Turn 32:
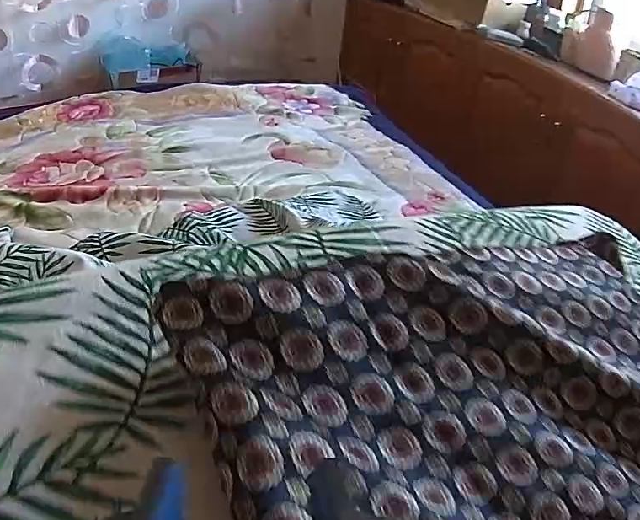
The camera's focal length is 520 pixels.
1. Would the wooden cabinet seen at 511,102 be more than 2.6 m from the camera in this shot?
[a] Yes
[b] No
b
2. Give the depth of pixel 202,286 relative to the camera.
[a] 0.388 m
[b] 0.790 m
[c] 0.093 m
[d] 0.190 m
d
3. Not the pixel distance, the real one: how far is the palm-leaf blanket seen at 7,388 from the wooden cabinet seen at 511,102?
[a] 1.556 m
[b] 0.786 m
a
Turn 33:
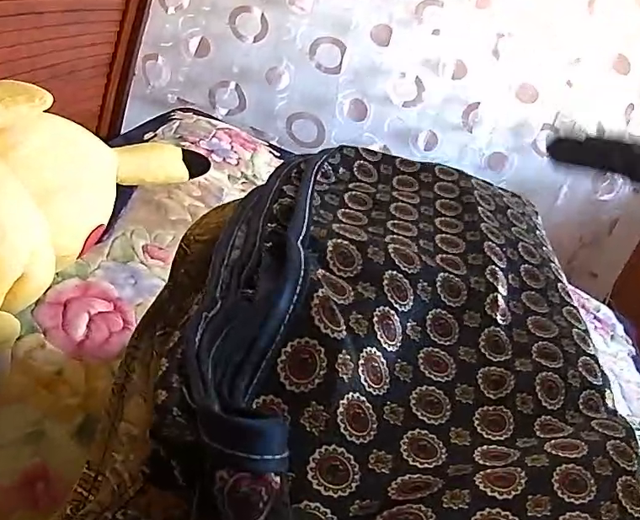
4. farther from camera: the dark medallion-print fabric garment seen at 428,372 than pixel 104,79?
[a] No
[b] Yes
a
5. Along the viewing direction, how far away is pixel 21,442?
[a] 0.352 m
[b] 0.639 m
a
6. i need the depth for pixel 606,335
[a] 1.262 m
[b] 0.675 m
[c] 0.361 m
a
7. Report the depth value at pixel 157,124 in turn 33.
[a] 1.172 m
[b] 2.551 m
a
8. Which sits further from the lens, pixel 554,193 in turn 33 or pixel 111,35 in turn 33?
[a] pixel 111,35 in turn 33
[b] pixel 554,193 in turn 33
b
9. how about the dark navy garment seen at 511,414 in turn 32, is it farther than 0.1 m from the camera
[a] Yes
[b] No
a
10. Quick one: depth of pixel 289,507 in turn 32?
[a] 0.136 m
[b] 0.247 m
a
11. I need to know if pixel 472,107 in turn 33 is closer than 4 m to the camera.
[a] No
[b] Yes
b
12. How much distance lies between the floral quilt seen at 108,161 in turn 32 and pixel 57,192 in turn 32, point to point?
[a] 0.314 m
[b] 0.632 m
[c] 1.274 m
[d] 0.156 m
d
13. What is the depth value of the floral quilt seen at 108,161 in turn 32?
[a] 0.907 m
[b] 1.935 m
a
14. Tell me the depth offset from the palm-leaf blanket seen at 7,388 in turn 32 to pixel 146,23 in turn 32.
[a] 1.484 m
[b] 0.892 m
a
